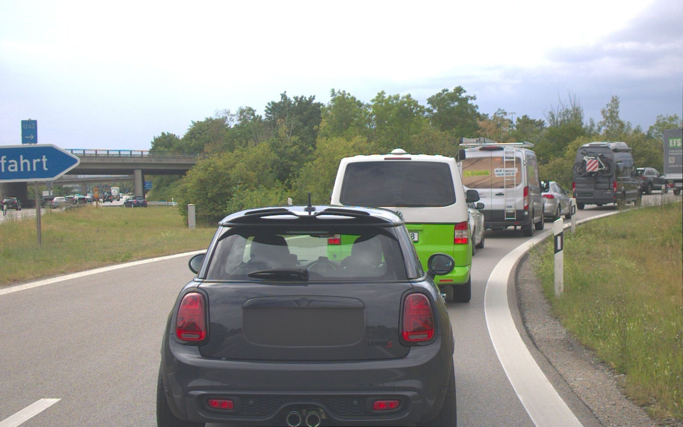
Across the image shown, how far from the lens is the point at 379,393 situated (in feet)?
21.7

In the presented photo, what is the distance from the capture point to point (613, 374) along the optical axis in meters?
10.4

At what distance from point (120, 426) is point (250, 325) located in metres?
1.57

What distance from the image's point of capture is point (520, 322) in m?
13.8

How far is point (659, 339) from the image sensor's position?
1128 cm

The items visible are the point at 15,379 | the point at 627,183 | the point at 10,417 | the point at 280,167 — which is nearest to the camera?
the point at 10,417

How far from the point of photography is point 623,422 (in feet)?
27.7

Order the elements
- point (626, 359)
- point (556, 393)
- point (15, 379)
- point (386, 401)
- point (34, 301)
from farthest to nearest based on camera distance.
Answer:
point (34, 301) → point (626, 359) → point (15, 379) → point (556, 393) → point (386, 401)

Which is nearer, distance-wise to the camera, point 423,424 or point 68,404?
point 423,424

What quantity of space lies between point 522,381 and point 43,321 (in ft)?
21.0

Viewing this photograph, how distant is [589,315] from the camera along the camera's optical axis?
1373 cm

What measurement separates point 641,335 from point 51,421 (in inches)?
233

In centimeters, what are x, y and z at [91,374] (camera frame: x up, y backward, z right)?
(-136, -1012, -205)

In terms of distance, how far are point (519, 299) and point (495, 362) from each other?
19.3 feet

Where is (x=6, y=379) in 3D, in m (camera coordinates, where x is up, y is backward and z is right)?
(-1.36, -9.81, -2.68)

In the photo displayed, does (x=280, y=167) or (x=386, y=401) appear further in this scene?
(x=280, y=167)

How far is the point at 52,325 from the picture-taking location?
44.4ft

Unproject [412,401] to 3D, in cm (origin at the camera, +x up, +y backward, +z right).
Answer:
(-104, -662, 40)

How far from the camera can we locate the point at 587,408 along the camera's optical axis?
28.1 feet

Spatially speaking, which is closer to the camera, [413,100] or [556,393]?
[556,393]

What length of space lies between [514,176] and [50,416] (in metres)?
25.3

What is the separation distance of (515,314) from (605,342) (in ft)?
9.59

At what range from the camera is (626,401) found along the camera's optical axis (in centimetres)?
919
